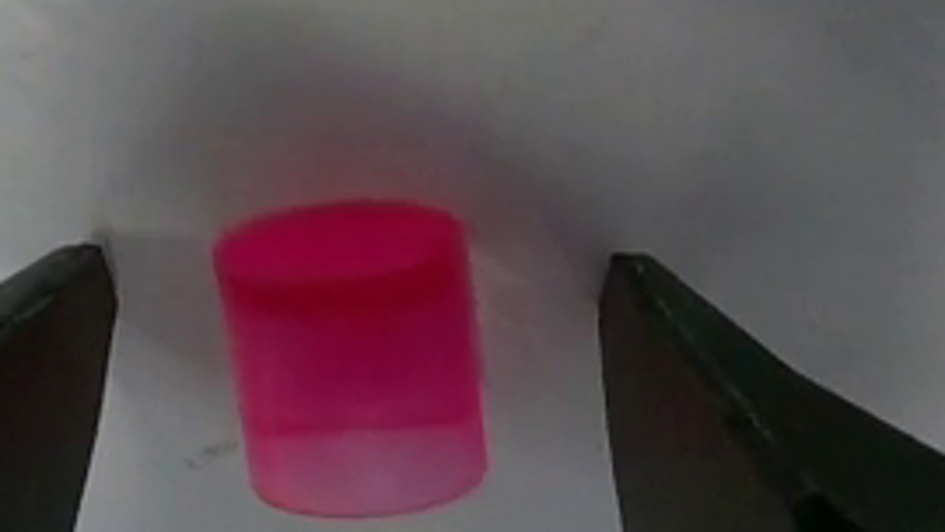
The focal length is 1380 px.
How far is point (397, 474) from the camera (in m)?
0.146
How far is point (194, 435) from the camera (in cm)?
16.1
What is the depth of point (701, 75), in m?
0.139
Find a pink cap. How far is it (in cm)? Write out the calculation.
Pixel: (344, 295)
Opposite edges: (335, 204), (368, 517)
Size in pixels = √((368 − 335)² + (517 − 204)²) = 315 px
Actual size ≈ 3.4 cm
Distance from the camera = focal length × actual size / size in pixels = 1380 × 3.4 / 315 = 14.9 cm
